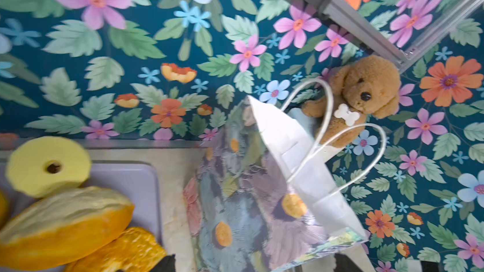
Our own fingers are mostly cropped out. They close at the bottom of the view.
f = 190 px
Q1. how far ahead of the gripper tips is the lavender tray @ (x=124, y=174) along its axis
A) 22 inches B) 48 inches C) 10 inches
A1. C

Q2. how far ahead of the gripper tips is the bag @ (x=272, y=216) along its axis
A) 2 inches B) 4 inches C) 9 inches D) 1 inch
A2. B

Q3. Quick one: lateral offset from the jaws to the lavender tray @ (x=124, y=174)?
A) 11 inches right B) 11 inches left
A3. B

